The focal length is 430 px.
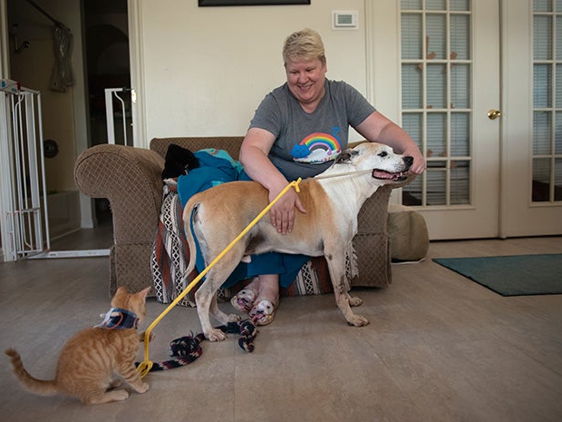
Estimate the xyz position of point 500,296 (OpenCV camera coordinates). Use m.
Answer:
(0.95, 0.37, 1.91)

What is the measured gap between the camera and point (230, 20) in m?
3.13

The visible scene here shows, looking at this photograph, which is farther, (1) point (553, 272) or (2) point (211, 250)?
(1) point (553, 272)

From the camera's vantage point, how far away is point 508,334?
1450 mm

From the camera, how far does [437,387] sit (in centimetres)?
109

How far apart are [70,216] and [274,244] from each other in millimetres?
3900

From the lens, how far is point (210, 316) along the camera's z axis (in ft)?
5.58

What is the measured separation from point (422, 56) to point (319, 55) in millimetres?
2003

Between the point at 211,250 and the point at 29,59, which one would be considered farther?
the point at 29,59

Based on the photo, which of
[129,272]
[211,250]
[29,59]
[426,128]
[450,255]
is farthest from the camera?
[29,59]

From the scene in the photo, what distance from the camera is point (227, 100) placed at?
10.5 feet

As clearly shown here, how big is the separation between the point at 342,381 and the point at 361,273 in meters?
0.95

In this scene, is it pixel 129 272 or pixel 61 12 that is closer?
pixel 129 272

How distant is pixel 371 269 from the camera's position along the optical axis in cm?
204

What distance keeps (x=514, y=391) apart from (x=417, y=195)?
2.52 m

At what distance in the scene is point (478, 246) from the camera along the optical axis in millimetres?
3166

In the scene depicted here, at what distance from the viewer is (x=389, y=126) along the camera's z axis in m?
1.85

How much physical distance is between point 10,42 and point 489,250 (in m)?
4.99

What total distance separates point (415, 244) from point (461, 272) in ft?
1.28

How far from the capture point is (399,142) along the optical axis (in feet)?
5.84

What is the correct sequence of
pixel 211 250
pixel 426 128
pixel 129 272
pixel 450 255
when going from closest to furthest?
pixel 211 250, pixel 129 272, pixel 450 255, pixel 426 128

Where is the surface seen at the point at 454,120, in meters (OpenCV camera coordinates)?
(1.36, -0.71, 3.46)

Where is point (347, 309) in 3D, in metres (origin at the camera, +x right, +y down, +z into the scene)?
(0.24, 0.36, 1.59)
